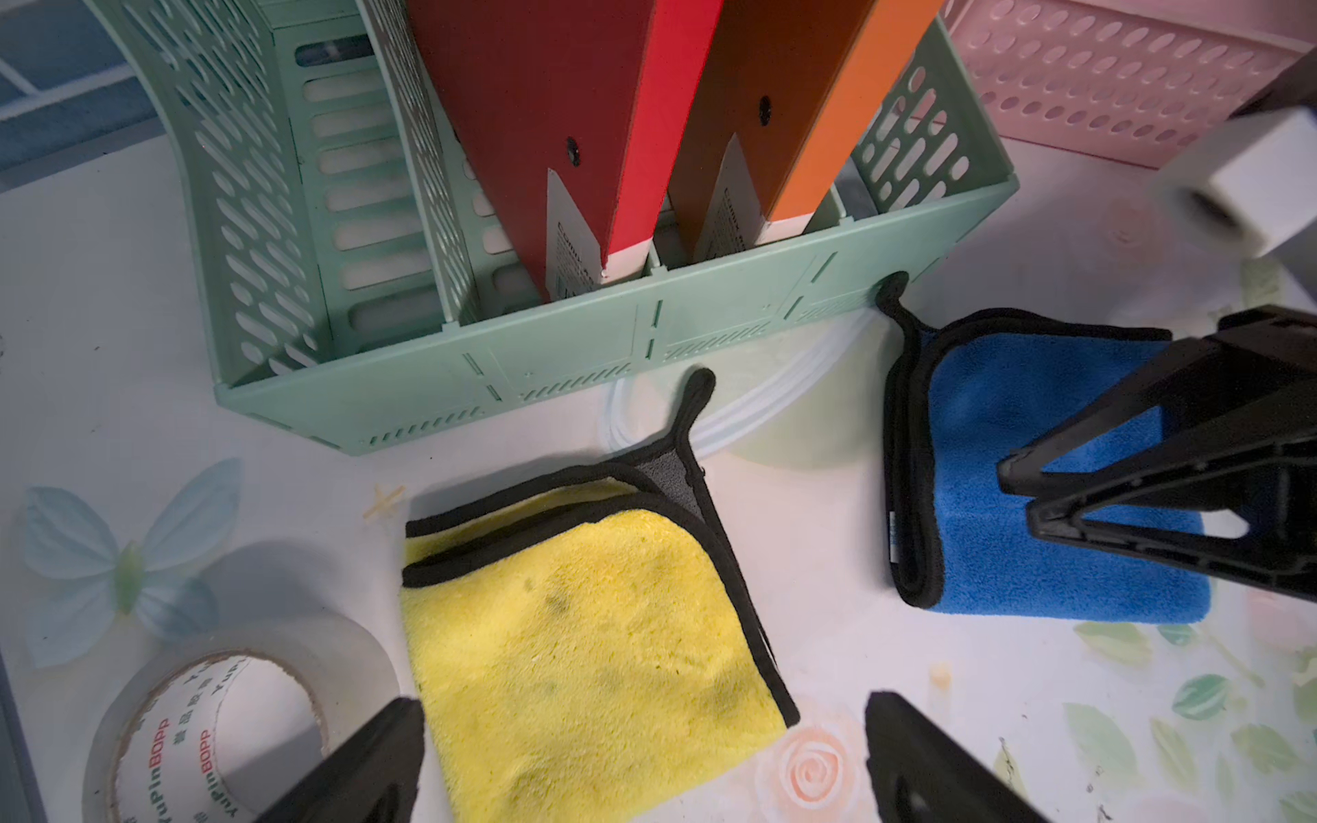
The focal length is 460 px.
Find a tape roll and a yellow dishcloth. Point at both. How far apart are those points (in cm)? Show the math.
Tape roll: at (141, 720), depth ≈ 17.7 cm
Yellow dishcloth: at (584, 642), depth ≈ 21.2 cm
Gap across the image ≈ 16.7 cm
Depth gap = 21.2 - 17.7 = 3.5 cm
Straight-line distance = sqrt(gap across the image^2 + depth gap^2) = sqrt(16.7^2 + 3.5^2) = 17.1 cm
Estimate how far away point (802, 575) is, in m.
0.248
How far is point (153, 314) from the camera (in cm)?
24.6
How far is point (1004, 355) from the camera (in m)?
0.261
